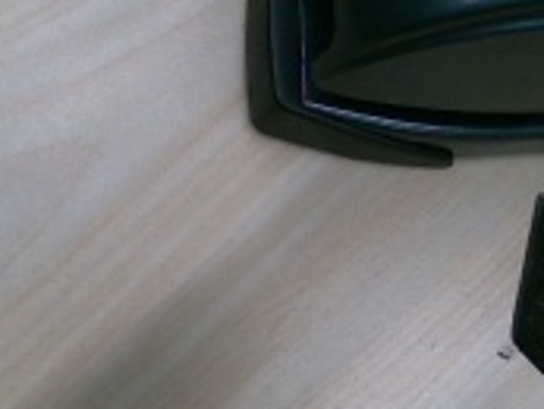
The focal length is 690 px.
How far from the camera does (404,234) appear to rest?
0.17 meters

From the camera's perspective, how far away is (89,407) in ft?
0.46

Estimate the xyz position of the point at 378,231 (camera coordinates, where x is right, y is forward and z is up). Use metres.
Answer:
(0.025, 0.168, -0.007)

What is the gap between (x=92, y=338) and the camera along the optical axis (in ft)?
0.47

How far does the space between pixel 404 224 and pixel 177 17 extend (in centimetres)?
7.6

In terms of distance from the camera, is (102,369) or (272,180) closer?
(102,369)

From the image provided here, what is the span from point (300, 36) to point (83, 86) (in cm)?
5.2

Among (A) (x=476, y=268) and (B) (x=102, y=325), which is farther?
(A) (x=476, y=268)

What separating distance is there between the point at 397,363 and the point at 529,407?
34 mm

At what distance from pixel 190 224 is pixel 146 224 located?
0.40 inches

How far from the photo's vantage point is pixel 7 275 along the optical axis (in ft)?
0.47

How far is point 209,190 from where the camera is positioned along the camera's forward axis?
16.0 centimetres

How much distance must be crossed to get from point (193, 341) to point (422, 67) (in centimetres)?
7.5

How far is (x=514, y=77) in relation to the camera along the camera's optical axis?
147 mm

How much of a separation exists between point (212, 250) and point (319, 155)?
0.119 ft

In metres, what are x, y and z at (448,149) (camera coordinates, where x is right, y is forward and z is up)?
(0.043, 0.174, 0.013)

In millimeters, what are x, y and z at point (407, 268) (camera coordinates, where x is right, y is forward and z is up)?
(32, 167, -16)

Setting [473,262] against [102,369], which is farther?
[473,262]

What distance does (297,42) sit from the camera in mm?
157

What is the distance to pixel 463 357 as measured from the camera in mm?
164

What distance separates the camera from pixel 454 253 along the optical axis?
172 mm
